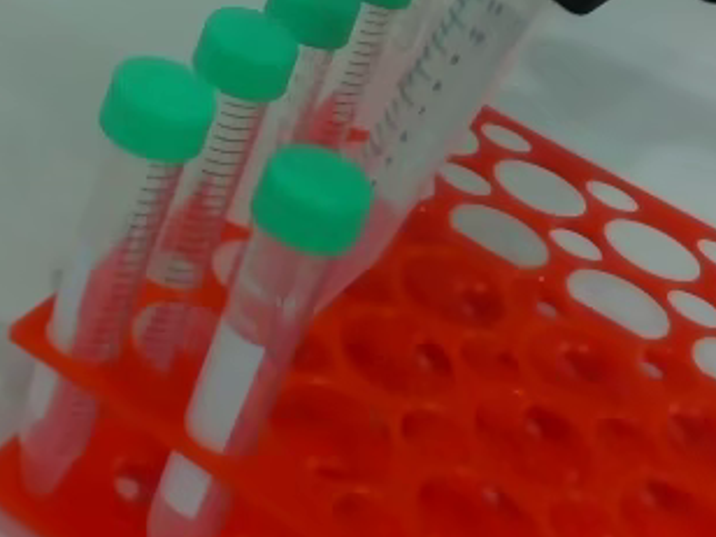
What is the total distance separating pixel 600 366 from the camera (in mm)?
375

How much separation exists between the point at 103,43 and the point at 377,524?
0.873ft

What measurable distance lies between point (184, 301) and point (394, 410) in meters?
0.05

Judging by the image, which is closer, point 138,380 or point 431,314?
point 138,380

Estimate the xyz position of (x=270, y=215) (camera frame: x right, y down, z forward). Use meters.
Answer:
(-0.016, -0.010, 0.254)

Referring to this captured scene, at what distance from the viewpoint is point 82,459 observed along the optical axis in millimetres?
324

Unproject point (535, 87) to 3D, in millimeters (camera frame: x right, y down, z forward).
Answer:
(73, -75, 595)

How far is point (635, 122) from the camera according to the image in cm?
60.1

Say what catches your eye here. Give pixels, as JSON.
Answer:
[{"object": "tube", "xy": [463, 49]}]

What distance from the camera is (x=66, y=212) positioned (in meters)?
0.41

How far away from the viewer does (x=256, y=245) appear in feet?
0.85

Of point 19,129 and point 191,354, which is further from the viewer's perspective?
point 19,129

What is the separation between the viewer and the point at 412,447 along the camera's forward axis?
31.2 cm

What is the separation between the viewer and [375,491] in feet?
0.96

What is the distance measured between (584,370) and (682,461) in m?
0.03

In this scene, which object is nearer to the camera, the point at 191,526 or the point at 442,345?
the point at 191,526

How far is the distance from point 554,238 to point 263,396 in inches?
5.91

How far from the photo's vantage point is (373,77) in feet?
1.24
